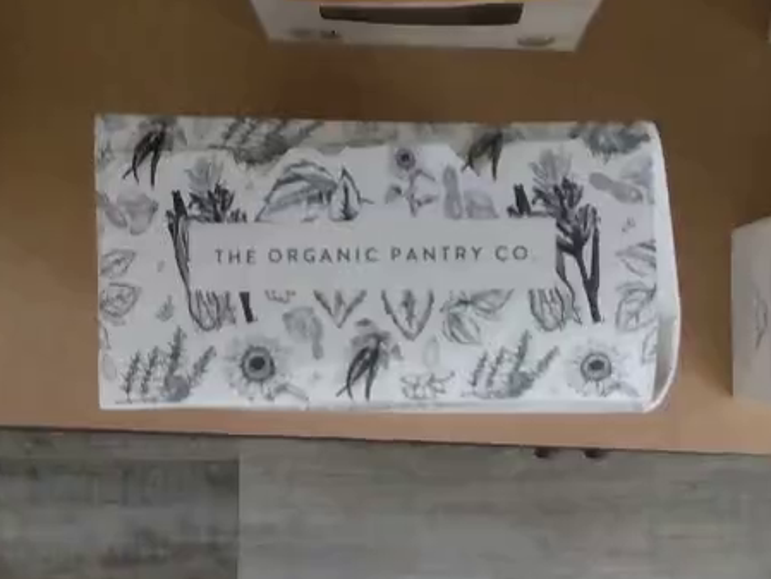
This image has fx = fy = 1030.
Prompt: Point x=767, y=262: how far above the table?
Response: Its height is 4.2 cm.

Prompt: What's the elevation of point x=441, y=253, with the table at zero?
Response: Its height is 19.0 cm.

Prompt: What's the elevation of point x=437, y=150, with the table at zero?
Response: It's 19.2 cm up.

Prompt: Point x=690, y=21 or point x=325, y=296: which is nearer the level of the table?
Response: Point x=690, y=21 is lower.

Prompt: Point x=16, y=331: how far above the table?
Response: Its height is 0.0 cm.

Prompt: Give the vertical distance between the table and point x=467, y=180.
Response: It's 19.2 cm up.

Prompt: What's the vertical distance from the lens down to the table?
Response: The camera is at 40.2 cm.

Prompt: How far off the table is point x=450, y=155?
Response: Its height is 19.2 cm.

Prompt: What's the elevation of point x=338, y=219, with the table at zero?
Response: Its height is 18.9 cm.

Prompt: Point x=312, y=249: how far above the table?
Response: Its height is 18.8 cm.

